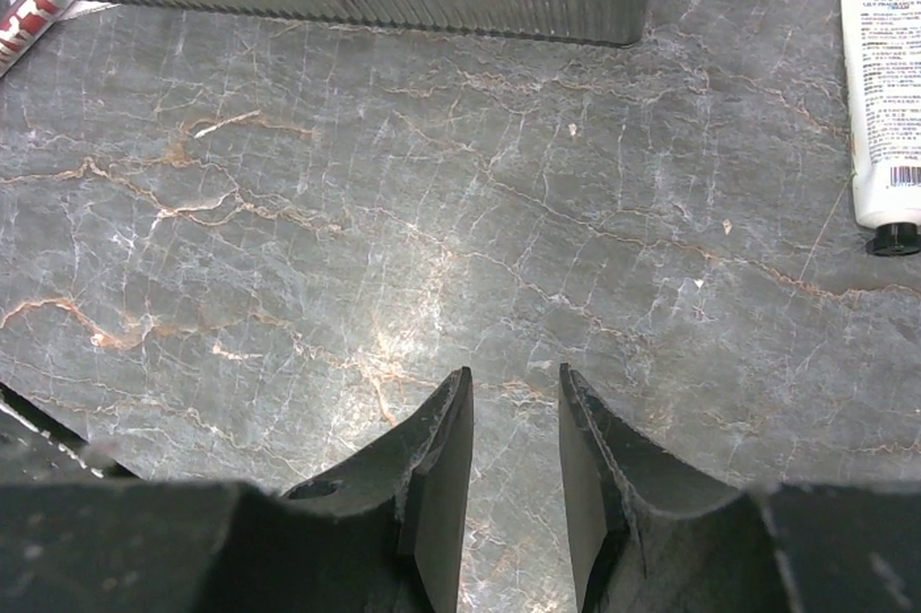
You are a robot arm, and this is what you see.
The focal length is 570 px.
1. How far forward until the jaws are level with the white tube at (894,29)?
130 millimeters
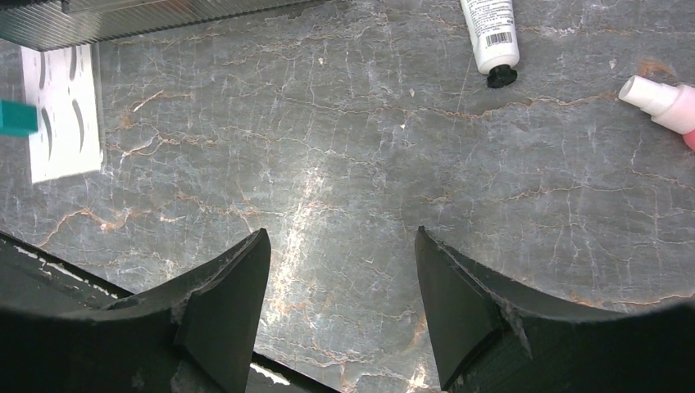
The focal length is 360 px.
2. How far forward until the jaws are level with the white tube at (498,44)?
125 millimeters
